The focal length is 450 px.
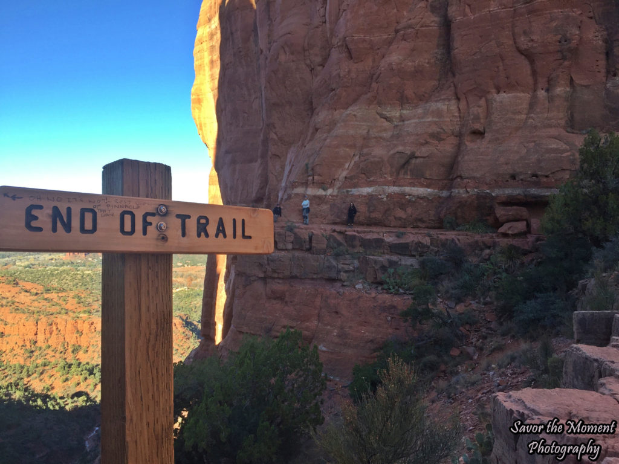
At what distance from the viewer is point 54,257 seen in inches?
3000

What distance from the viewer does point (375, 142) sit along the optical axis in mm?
17797

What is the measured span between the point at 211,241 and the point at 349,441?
320 centimetres

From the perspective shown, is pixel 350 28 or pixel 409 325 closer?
pixel 409 325

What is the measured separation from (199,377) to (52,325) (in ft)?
82.1

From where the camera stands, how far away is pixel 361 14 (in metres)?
18.7

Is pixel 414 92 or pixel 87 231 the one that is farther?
pixel 414 92

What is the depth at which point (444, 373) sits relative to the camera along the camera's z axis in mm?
9328

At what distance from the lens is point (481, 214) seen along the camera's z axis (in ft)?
50.9

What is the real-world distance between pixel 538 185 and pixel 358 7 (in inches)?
410

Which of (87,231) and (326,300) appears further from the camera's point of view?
(326,300)

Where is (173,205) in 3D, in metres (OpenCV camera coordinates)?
(-0.68, -0.13, 2.24)

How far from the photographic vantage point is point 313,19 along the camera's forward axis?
21422mm

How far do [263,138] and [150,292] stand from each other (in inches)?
972

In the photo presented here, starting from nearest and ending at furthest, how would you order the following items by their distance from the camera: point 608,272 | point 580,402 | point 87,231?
point 87,231 < point 580,402 < point 608,272

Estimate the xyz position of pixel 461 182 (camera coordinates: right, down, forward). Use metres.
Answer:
(5.41, -1.75, 15.88)

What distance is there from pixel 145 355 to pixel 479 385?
6653mm

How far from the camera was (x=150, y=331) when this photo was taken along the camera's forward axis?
7.11 ft

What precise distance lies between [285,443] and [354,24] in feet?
55.1

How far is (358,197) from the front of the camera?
17.3 m

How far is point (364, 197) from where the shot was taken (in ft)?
56.6

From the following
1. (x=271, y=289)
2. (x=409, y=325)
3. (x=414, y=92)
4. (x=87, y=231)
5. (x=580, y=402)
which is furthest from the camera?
(x=414, y=92)

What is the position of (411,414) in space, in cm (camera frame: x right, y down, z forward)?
(108, 193, 473)
